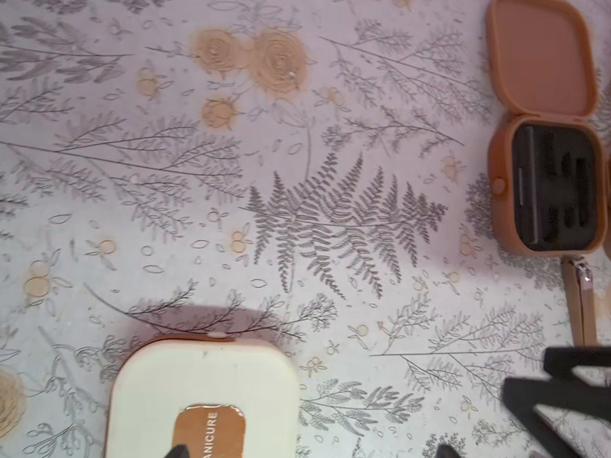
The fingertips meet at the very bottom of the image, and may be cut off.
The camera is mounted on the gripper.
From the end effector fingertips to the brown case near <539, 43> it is 357 mm.
